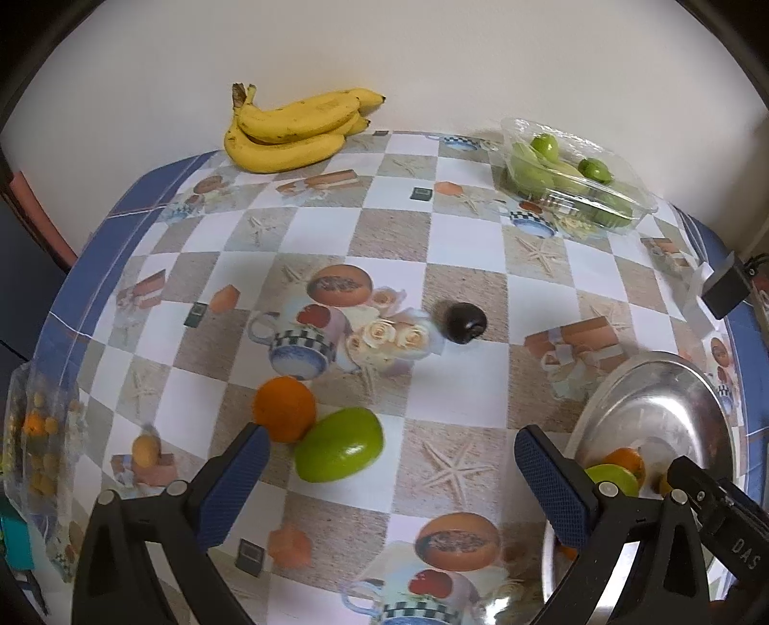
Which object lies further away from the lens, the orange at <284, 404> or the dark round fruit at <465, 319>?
dark round fruit
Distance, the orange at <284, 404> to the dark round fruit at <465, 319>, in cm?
12.2
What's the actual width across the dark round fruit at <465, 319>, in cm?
2.8
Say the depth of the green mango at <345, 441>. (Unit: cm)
14.6
